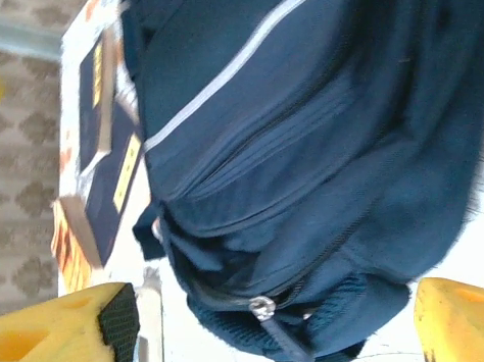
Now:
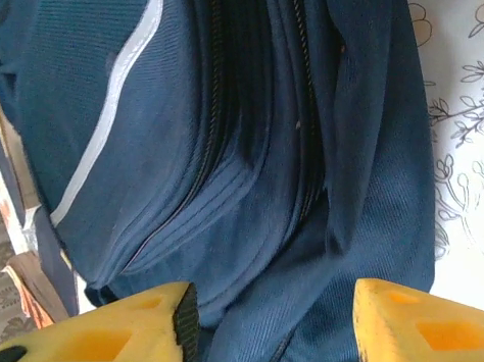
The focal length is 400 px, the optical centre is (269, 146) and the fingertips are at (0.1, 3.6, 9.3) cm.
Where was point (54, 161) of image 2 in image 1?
[169, 96]
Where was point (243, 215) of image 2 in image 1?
[336, 127]
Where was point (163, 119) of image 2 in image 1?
[297, 53]
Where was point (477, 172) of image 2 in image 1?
out of view
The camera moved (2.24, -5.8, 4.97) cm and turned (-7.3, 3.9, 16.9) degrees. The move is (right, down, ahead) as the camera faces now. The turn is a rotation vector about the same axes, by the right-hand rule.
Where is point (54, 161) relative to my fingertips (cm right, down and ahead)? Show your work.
In image 1: (169, 96)
Lens distortion: small
Corrected for the turn = (169, 96) rotated by (7.3, -3.9, -16.9) degrees = (119, 79)
Shift in y = 79 - 161 = -82 px
Pixels from centre = 79 - 146 = -67 px
Depth = (focal length * move down - pixels from centre * move ahead) / shift = (400 * (-5.8) - (-67) * 4.97) / (-82) = (-2320 - (-332.99)) / (-82) = -1987.01 / (-82) = 24.2 cm
Right of the camera = (x - centre x) * depth / focal length = (54 - 269) * 24.2 / 400 = -13.0 cm
Down from the camera = (y - centre y) * depth / focal length = (161 - 146) * 24.2 / 400 = 0.9 cm
Offset = (right, down, depth) - fingertips = (-13.0, 0.9, 24.2) - (0.1, 3.6, 9.3) = (-13.1, -2.7, 14.9) cm
Would closing now pinch that exact spot? no
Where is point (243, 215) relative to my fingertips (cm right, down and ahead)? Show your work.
In image 1: (336, 127)
Lens distortion: small
Corrected for the turn = (336, 127) rotated by (7.3, -3.9, -16.9) degrees = (294, 61)
Shift in y = 61 - 215 = -154 px
Pixels from centre = 61 - 146 = -85 px
Depth = (focal length * move down - pixels from centre * move ahead) / shift = (400 * (-5.8) - (-85) * 4.97) / (-154) = (-2320 - (-422.45)) / (-154) = -1897.55 / (-154) = 12.3 cm
Right of the camera = (x - centre x) * depth / focal length = (243 - 269) * 12.3 / 400 = -0.8 cm
Down from the camera = (y - centre y) * depth / focal length = (215 - 146) * 12.3 / 400 = 2.1 cm
Offset = (right, down, depth) - fingertips = (-0.8, 2.1, 12.3) - (0.1, 3.6, 9.3) = (-0.9, -1.5, 3.0) cm
Would closing now pinch that exact spot? no
